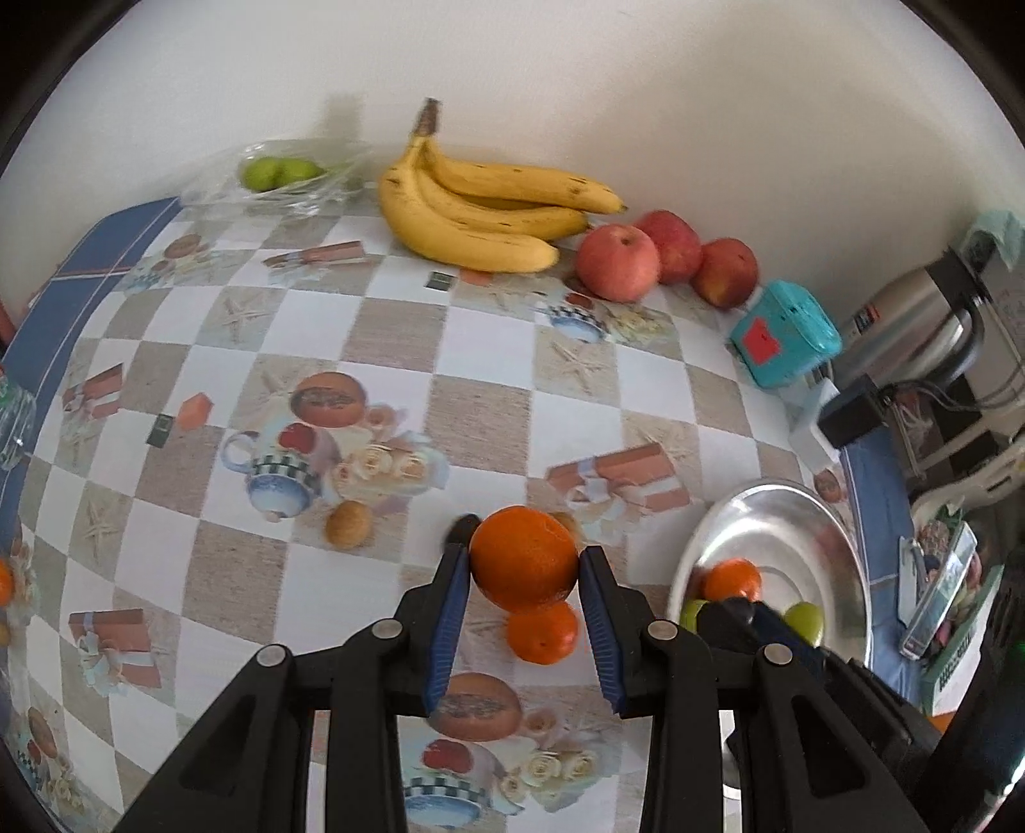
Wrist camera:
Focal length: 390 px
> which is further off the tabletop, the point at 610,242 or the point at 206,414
point at 610,242
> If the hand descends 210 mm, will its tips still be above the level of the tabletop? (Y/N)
N
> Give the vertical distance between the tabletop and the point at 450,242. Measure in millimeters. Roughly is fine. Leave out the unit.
24
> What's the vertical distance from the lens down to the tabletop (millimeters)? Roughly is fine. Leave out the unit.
214
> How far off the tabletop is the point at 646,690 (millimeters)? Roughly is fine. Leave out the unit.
145
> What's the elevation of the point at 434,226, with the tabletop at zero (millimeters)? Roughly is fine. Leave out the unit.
31
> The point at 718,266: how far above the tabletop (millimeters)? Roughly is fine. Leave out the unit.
41
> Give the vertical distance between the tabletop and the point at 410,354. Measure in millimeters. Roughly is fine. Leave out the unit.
0
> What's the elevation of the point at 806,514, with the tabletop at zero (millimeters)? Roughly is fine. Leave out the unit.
21
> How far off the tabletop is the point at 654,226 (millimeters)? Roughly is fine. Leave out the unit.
49
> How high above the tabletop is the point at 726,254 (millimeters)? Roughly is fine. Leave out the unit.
54
